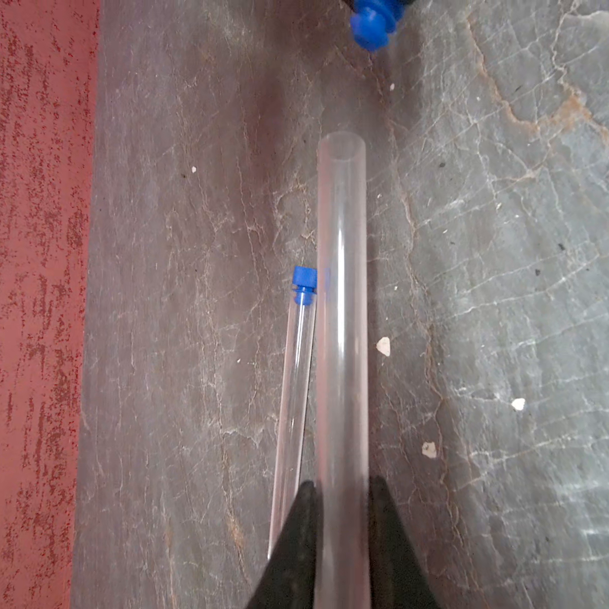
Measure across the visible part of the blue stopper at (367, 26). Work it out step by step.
True size: about 1.4 cm
Endpoints: (350, 26), (396, 26)
Size in the image = 396 - 350 = 46 px
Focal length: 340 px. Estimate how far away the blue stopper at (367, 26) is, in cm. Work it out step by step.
Distance = focal length * true size / size in the image = 340 * 1.4 / 46 = 10.3 cm
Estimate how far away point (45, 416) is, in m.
0.44
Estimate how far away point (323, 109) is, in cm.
21.0
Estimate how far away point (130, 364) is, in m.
0.36
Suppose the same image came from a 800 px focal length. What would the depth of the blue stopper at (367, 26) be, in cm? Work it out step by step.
Distance = focal length * true size / size in the image = 800 * 1.4 / 46 = 24.3 cm
